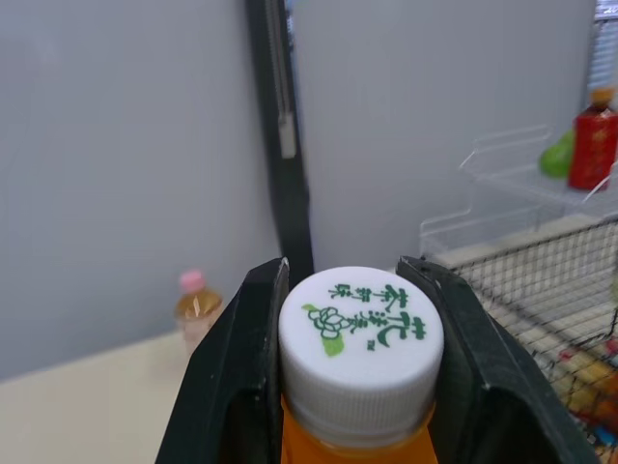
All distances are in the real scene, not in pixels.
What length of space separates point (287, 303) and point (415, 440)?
0.035m

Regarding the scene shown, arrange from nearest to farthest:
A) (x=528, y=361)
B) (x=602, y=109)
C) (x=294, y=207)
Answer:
(x=528, y=361), (x=602, y=109), (x=294, y=207)

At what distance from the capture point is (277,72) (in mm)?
589

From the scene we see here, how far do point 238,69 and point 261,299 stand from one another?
0.592 metres

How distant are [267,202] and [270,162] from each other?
7.9cm

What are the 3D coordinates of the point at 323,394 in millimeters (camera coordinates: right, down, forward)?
(2, 27, 63)

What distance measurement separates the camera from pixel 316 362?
6.4 cm

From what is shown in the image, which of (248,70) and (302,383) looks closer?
(302,383)

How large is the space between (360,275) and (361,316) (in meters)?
0.012

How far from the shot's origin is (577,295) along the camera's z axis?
20.71 inches

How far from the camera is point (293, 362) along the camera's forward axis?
66 mm

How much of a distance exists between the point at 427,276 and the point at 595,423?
36.3cm

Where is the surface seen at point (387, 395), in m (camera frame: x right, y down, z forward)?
(0.012, 0.026, 0.061)

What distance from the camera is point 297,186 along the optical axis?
2.177 feet

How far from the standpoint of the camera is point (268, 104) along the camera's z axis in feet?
1.973

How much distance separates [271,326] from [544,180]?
62.6 cm

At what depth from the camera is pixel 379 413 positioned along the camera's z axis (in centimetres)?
6.2

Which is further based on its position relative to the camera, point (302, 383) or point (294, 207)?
point (294, 207)

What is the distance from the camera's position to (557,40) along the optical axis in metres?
0.807

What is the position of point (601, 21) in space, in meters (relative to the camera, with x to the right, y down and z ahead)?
(0.632, -0.460, 0.821)

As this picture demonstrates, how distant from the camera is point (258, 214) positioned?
68.4cm

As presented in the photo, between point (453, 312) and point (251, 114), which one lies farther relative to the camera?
point (251, 114)

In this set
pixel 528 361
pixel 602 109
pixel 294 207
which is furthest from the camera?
pixel 294 207
